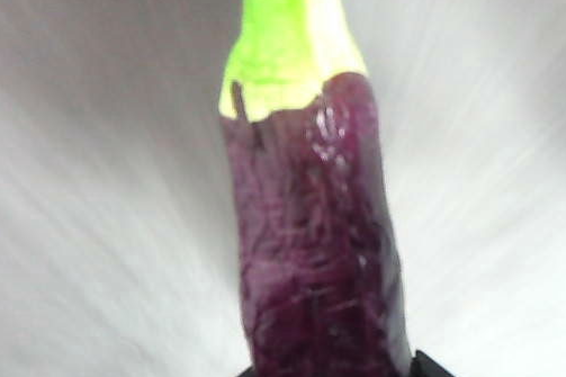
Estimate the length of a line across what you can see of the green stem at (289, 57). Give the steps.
True size ≈ 2.3 cm
Edge pixels: (228, 57), (361, 57)
Size in pixels = 361 - 228 = 133 px
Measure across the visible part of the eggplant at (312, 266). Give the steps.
True size ≈ 2.9 cm
Edge pixels: (240, 274), (397, 257)
Size in pixels = √((397 - 240)² + (274 - 257)²) = 158 px
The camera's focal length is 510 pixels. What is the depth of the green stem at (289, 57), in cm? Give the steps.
Distance from the camera = focal length × true size / size in pixels = 510 × 2.3 / 133 = 8.8 cm
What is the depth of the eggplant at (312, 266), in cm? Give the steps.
Distance from the camera = focal length × true size / size in pixels = 510 × 2.9 / 158 = 9.4 cm
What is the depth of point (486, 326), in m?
0.25
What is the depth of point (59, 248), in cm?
22.4
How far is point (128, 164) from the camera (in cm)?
22.1
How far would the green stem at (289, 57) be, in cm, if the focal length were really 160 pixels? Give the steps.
Distance from the camera = focal length × true size / size in pixels = 160 × 2.3 / 133 = 2.8 cm
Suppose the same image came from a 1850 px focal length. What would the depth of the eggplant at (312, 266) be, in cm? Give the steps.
Distance from the camera = focal length × true size / size in pixels = 1850 × 2.9 / 158 = 34.0 cm
